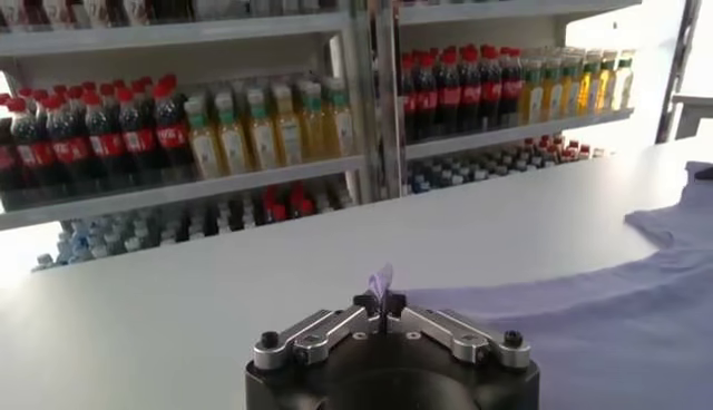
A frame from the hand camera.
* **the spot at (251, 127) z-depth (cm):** 93.6
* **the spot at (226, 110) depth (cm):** 90.1
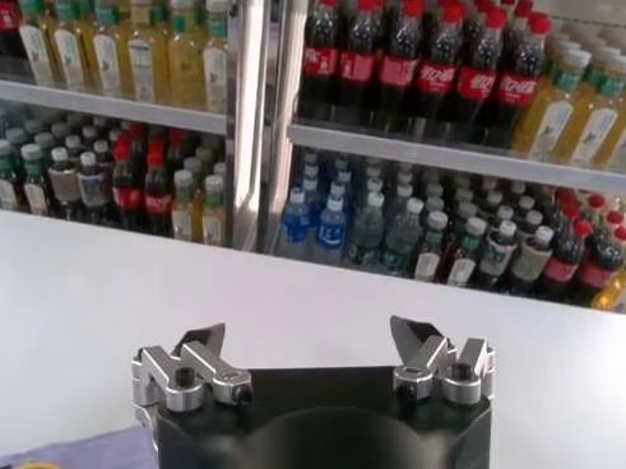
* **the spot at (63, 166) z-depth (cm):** 92.5
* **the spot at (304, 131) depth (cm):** 80.1
